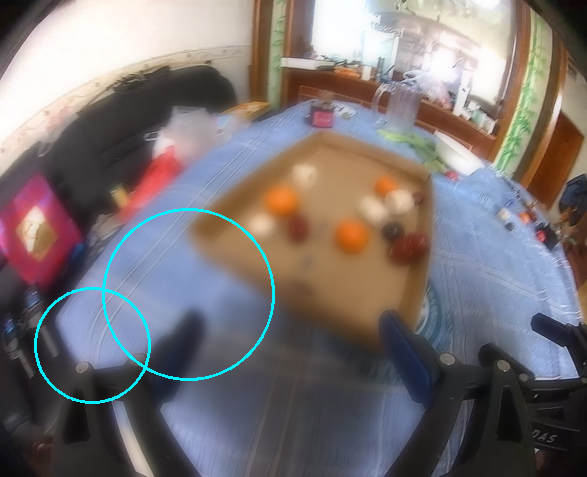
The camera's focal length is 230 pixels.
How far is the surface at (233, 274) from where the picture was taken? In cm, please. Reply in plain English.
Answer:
The distance from the camera to the surface at (233, 274) is 19.0cm.
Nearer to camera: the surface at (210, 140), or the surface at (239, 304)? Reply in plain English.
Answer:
The surface at (210, 140) and the surface at (239, 304) differ in depth, and the closer of them is the surface at (239, 304).
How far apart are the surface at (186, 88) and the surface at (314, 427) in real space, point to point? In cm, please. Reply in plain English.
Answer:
distance from the surface at (186, 88) to the surface at (314, 427) is roughly 130.9cm
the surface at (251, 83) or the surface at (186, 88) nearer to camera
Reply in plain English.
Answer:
Of the surface at (251, 83) and the surface at (186, 88), the lower depth value goes to the surface at (186, 88).
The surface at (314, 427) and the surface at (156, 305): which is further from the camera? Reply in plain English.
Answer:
Between the surface at (314, 427) and the surface at (156, 305), the object deeper in the scene is the surface at (156, 305).
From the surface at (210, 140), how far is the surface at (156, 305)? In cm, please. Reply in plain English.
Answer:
Measured in 3D, the distance from the surface at (210, 140) to the surface at (156, 305) is 73.3cm.
